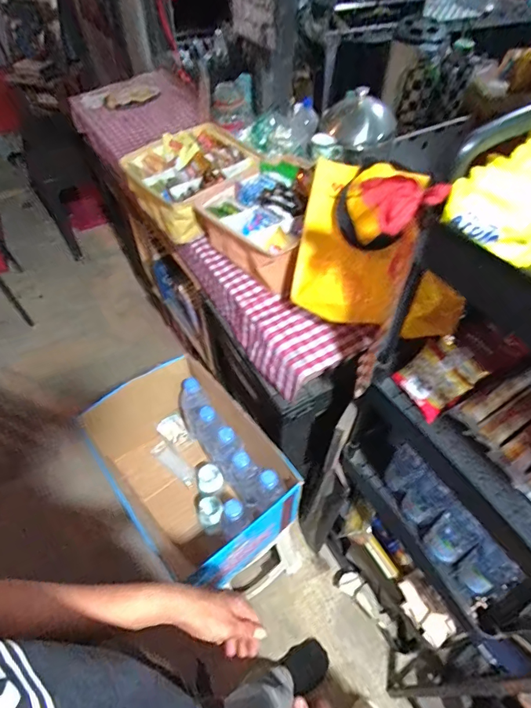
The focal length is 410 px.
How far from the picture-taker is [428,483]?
2.543 ft

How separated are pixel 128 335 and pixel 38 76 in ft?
4.894

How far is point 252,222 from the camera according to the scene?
2.906 feet

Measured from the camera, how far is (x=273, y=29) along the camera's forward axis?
0.982 meters

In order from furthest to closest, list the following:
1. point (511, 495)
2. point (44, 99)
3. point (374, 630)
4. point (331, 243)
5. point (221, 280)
point (44, 99) > point (374, 630) > point (221, 280) > point (331, 243) > point (511, 495)

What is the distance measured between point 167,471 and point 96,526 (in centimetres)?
67.5

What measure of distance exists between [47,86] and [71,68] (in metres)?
0.160

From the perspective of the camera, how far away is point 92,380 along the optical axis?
1.652 metres

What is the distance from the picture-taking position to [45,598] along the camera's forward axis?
400 millimetres

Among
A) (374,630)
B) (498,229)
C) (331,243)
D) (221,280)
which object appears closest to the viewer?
(498,229)

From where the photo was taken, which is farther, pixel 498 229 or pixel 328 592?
pixel 328 592

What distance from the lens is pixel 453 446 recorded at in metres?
0.632

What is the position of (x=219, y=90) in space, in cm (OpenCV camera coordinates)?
(-12.7, -72.7, 111.9)

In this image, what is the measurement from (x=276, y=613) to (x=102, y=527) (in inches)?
27.44

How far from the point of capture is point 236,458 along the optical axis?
2.648 ft

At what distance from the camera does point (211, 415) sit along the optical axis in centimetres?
87.8

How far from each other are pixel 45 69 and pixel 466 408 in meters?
2.551

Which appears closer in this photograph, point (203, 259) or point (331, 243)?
point (331, 243)

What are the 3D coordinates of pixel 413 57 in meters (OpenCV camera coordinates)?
(0.562, -1.129, 1.544)

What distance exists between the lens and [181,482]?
100.2 centimetres

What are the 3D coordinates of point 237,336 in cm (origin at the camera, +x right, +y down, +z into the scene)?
(-6.2, -3.8, 89.1)

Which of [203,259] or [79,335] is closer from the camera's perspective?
[203,259]

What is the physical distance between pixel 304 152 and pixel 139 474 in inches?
37.58
